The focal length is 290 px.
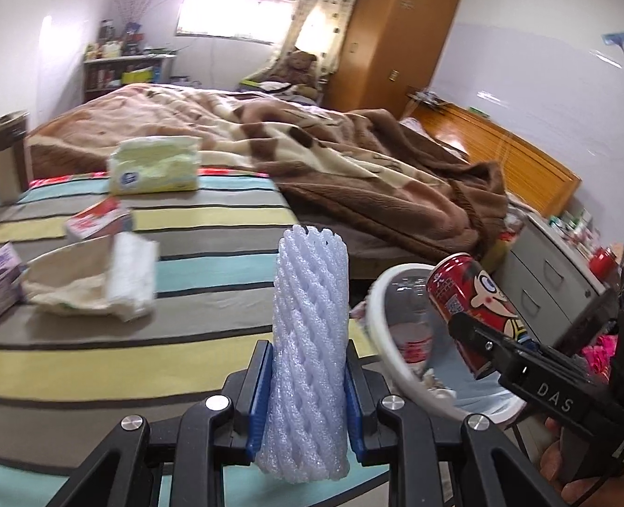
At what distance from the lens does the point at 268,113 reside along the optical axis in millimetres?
850

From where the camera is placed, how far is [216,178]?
0.439m

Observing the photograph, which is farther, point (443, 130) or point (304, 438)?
point (443, 130)

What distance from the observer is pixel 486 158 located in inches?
52.68

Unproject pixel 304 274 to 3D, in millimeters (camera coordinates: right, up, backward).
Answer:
(-3, -9, -117)

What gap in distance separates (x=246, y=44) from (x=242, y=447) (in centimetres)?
284.3

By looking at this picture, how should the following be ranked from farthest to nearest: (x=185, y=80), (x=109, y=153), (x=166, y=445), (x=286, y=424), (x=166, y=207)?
(x=185, y=80) > (x=109, y=153) > (x=166, y=207) > (x=286, y=424) > (x=166, y=445)

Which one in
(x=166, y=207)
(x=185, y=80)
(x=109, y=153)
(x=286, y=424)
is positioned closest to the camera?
(x=286, y=424)

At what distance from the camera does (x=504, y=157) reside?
1224mm

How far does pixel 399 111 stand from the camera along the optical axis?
1.960 metres

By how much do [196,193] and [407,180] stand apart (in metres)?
0.685

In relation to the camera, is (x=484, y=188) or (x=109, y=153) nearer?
(x=109, y=153)

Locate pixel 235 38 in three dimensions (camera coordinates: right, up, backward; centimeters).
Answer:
(-66.9, 194.7, -198.4)

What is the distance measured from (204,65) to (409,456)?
2844mm

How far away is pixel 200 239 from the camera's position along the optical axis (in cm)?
30.9

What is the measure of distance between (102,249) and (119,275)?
0.038 metres

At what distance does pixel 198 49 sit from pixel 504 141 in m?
2.478

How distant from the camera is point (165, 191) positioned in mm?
367

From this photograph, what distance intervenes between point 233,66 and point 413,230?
7.901 ft

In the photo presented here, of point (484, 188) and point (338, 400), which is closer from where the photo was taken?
point (338, 400)

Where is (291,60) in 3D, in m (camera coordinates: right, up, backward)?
(-0.168, 1.712, -2.117)

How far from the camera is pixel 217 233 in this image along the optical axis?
0.327 m

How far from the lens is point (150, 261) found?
0.242 meters
